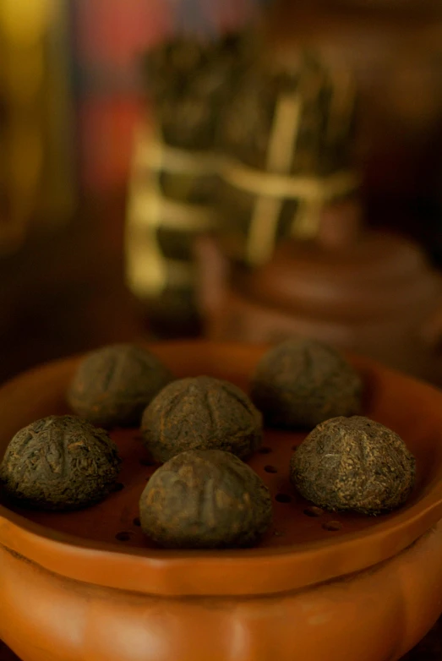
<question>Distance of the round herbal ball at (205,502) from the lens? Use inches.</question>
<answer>11.8 inches</answer>
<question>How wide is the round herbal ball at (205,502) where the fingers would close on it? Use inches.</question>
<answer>1.2 inches</answer>
